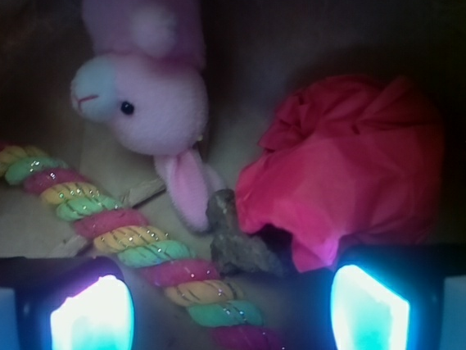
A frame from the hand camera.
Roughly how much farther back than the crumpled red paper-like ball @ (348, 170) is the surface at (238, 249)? 1.0 inches
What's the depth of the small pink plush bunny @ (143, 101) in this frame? 3.0 inches
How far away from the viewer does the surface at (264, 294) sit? 3.9 inches
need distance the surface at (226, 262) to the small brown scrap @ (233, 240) 0.4 inches
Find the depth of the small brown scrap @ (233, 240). 3.3 inches
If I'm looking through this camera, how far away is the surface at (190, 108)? 3.3 inches
